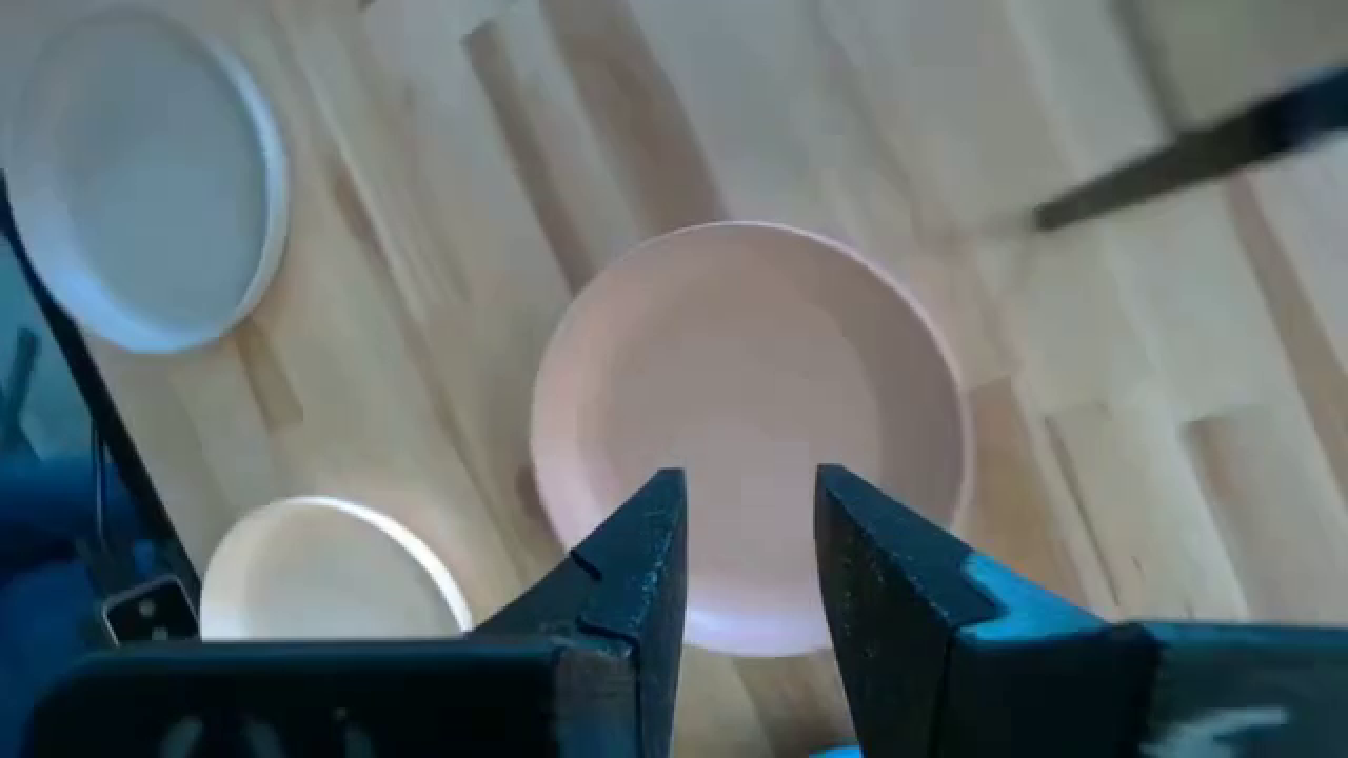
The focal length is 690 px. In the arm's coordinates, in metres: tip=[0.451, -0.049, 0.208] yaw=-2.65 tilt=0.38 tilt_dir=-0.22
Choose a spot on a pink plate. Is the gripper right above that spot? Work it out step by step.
Pink plate: at (746, 361)
Where the gripper would land: (847, 370)
Offset right in the image ≈ -0.046 m
Offset up in the image ≈ 0.002 m
Image right, in the arm's axes = (cos(yaw), sin(yaw)) = (cos(-2.65), sin(-2.65)) = (-0.882, -0.472)
Image up, in the arm's axes = (-sin(yaw), cos(yaw)) = (0.472, -0.882)
Move = offset right × image right + offset up × image up = -0.046 × (-0.882, -0.472) + 0.002 × (0.472, -0.882) = (0.042, 0.020) m
Target = tip + move = (0.451, -0.049) + (0.042, 0.020) = (0.493, -0.029) m
Length of the move = √(0.042² + 0.020²) = 0.047 m
Lined up (within 0.02 m)? 0.047 ≥ 0.02, so no
